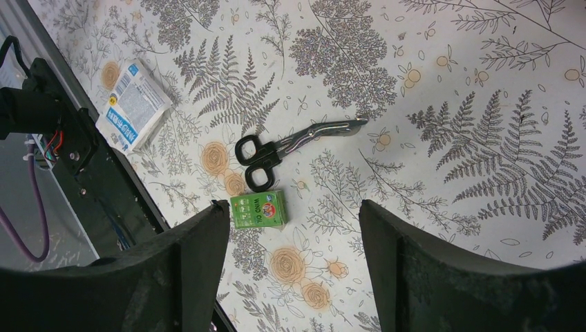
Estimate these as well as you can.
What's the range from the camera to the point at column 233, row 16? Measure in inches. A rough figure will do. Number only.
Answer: 13
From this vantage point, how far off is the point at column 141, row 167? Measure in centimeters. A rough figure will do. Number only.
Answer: 40
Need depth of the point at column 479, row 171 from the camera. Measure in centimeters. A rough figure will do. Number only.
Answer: 24
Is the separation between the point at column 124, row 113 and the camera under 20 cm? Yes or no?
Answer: No
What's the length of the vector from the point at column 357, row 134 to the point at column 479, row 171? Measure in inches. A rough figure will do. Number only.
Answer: 4
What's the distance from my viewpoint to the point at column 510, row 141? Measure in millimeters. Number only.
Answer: 233
